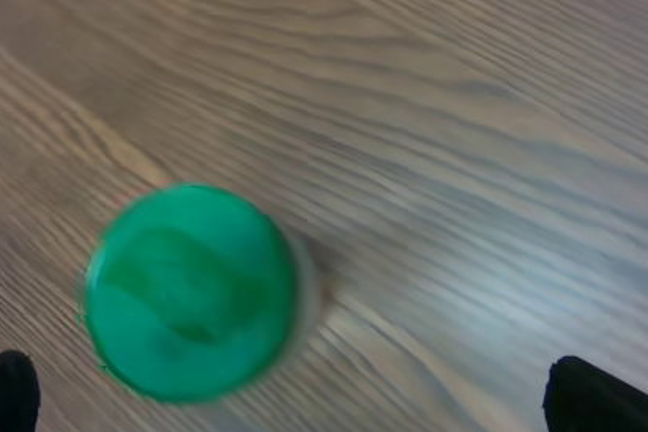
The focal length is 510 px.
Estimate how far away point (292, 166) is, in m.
0.245
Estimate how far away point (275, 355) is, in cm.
14.9
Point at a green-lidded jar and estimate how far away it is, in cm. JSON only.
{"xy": [201, 298], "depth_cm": 15.1}
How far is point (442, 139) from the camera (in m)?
0.236
